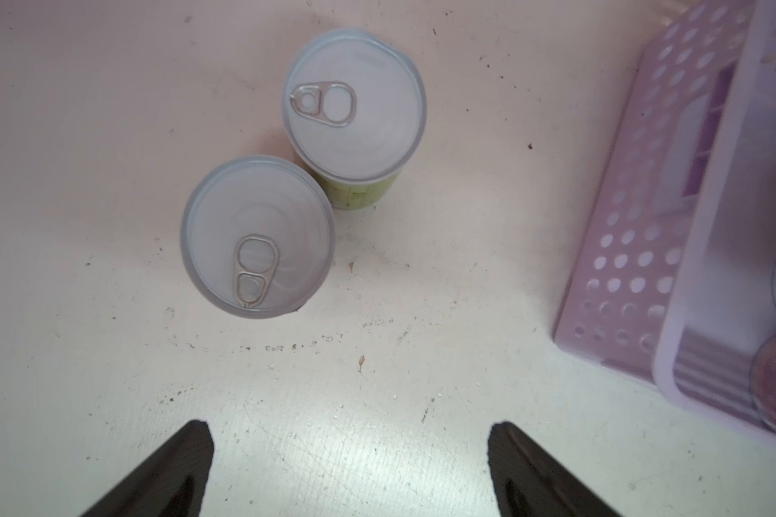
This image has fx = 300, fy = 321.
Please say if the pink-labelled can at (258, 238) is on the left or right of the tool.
Going by the photo, left.

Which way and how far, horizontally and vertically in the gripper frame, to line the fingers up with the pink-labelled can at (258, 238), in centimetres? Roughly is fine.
Shift 4 cm to the left and 3 cm up.

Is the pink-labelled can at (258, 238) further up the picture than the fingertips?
Yes.

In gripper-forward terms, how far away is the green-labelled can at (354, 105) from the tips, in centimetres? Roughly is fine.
11 cm or so.

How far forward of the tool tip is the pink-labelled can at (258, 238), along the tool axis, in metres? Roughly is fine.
Estimated 0.08 m.

